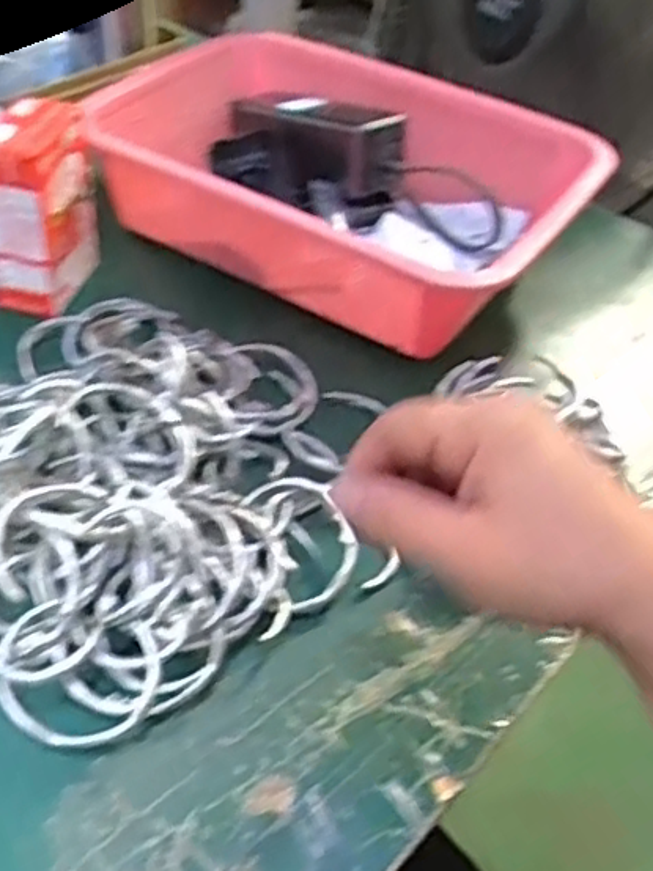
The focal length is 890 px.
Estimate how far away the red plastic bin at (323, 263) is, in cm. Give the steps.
Opposite edges: (87, 99), (539, 257)
Real size ≈ 30.9 cm
Apparent size = √((539 − 87)² + (257 − 99)²) = 479 px
Distance = focal length × real size ÷ apparent size = 890 × 30.9 ÷ 479 = 57.4 cm
